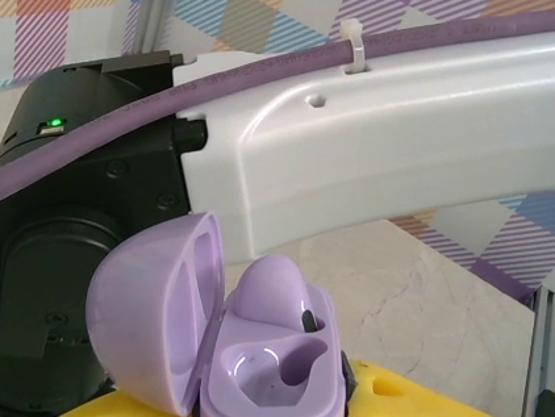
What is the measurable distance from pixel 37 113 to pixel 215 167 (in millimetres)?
61

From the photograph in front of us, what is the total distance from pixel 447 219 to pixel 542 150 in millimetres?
620

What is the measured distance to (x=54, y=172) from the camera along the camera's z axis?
0.13m

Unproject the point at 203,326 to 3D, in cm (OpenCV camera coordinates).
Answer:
(-1.2, 1.9, 8.3)

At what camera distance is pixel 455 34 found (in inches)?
6.57

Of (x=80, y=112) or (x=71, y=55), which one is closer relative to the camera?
(x=80, y=112)

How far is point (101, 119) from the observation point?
0.14 m

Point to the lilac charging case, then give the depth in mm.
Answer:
(263, 409), 66 mm

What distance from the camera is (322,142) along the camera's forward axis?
151mm

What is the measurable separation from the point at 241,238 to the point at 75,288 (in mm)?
50

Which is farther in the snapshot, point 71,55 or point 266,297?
point 71,55

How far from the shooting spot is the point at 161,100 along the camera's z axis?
0.14m

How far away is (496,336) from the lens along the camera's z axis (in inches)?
24.12

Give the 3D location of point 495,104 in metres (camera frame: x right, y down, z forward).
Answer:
(0.066, -0.032, 0.157)

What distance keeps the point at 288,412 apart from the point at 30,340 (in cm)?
11.8

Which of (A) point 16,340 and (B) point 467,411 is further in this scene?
(A) point 16,340

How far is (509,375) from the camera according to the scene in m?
0.57

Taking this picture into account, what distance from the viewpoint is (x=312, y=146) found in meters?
0.15
